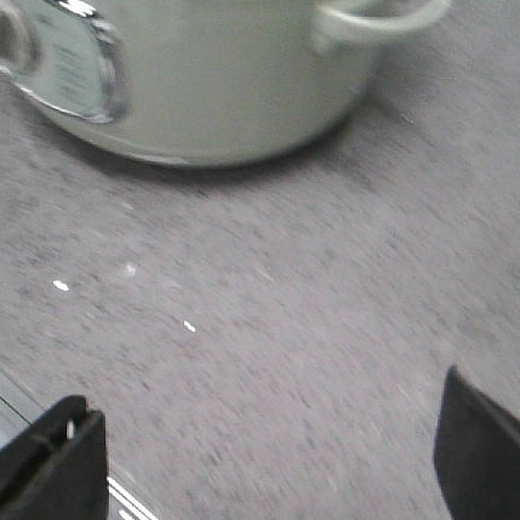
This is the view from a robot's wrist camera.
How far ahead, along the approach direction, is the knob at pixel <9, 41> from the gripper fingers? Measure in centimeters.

21.5 centimeters from the fingertips.

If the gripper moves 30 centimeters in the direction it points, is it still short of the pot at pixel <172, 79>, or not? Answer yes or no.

No.

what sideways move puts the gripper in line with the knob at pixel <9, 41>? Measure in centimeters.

From here, 12.5 centimeters left.

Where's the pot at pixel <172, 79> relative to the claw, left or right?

Left!

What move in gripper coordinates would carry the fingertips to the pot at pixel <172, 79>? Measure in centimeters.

Move 4.5 centimeters left, 5.6 centimeters up and 20.7 centimeters forward.

